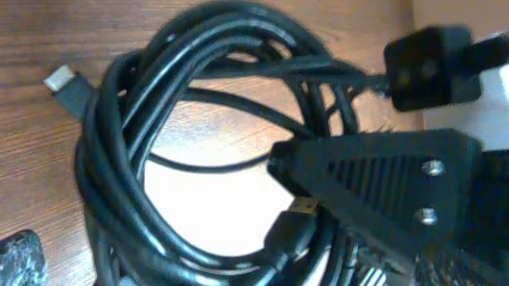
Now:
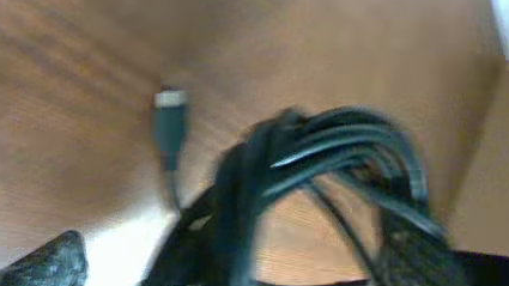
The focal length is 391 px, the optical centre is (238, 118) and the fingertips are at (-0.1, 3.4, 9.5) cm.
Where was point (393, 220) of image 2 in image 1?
[294, 76]
